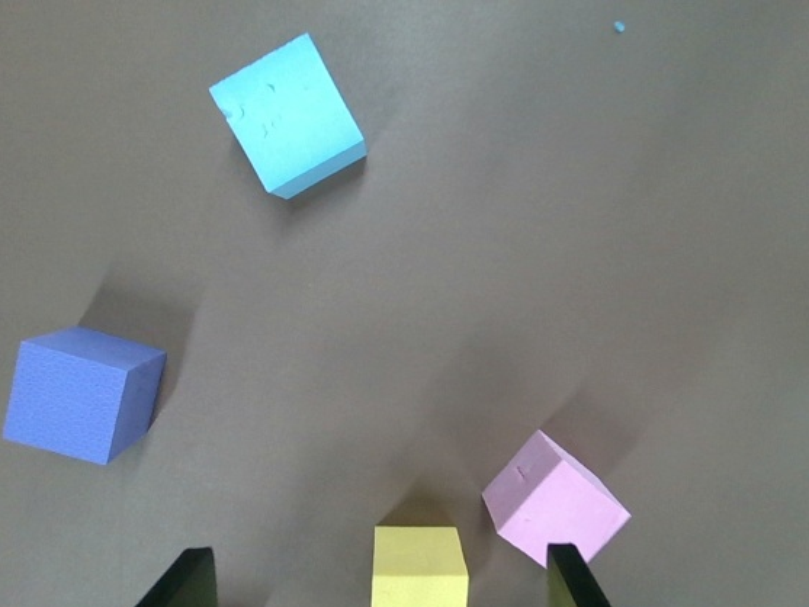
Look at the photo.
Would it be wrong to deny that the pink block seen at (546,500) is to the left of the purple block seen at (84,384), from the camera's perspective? No
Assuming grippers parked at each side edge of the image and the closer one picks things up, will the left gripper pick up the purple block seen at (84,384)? Yes
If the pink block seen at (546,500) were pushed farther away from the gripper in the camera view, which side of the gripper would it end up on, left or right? Right
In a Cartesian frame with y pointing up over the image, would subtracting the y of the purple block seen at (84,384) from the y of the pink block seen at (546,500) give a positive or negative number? Negative
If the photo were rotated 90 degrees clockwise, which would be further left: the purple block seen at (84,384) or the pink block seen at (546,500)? The pink block
